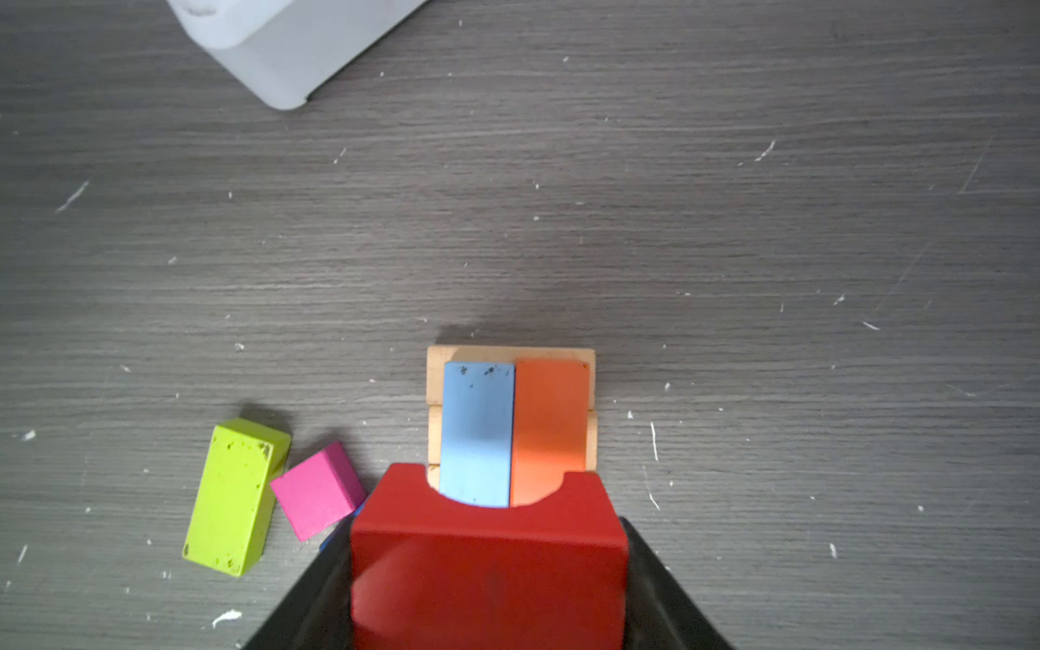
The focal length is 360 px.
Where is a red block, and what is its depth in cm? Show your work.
Location: (467, 576)
Edges: (351, 557), (627, 557)
Apparent size = 627 - 351 = 276 px
Real size: about 5.7 cm
Distance from the camera = focal length * real size / apparent size = 360 * 5.7 / 276 = 7.4 cm
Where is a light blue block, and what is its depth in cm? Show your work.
Location: (478, 384)
Edges: (441, 432), (511, 435)
Apparent size = sqrt((511 - 441)^2 + (435 - 432)^2) = 70 px
Real size: about 2.8 cm
Distance from the camera = focal length * real size / apparent size = 360 * 2.8 / 70 = 14.4 cm
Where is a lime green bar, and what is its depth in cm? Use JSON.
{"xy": [229, 524], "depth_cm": 16.7}
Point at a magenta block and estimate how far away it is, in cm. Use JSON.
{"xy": [319, 491], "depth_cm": 16.5}
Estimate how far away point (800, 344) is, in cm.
16.5
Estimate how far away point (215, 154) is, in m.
0.179
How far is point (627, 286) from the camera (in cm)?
16.9
